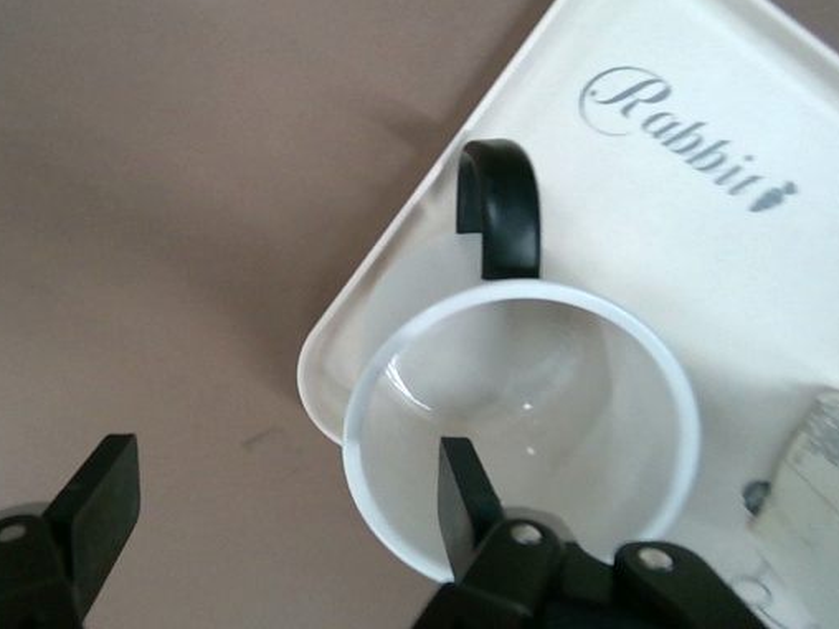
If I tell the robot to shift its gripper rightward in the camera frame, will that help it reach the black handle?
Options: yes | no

yes

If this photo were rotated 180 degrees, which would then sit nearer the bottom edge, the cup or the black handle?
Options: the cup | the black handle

the black handle

